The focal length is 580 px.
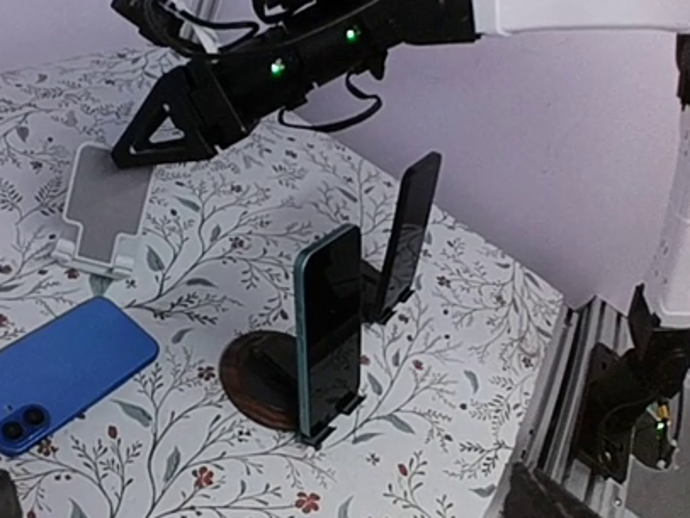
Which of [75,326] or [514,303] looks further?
[514,303]

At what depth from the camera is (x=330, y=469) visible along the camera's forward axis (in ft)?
1.321

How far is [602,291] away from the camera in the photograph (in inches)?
30.03

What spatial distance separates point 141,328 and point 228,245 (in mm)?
146

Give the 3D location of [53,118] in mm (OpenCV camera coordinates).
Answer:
(-324, -156, 576)

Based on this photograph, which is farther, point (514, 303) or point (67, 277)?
point (514, 303)

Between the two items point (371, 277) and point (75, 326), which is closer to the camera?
point (75, 326)

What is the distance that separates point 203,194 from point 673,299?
0.468m

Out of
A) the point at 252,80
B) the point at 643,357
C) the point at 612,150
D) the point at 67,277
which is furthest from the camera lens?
the point at 612,150

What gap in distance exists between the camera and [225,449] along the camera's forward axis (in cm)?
38.0

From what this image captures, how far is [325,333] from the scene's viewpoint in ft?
1.257

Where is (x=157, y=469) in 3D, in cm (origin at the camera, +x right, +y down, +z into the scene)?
(-11.8, 13.9, 34.6)

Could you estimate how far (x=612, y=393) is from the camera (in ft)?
1.805

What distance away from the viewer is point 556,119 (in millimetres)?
700

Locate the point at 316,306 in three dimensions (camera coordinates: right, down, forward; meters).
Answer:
(-0.018, 0.030, 0.366)

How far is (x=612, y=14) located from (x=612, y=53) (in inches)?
13.52

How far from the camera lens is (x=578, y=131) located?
0.693m

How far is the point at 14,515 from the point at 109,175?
1.225ft

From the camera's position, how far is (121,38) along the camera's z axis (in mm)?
755

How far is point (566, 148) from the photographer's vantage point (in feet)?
2.330

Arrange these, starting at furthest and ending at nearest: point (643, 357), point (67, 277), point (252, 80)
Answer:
1. point (643, 357)
2. point (67, 277)
3. point (252, 80)

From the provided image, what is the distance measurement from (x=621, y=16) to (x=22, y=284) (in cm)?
47.8

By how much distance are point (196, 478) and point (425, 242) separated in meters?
0.417
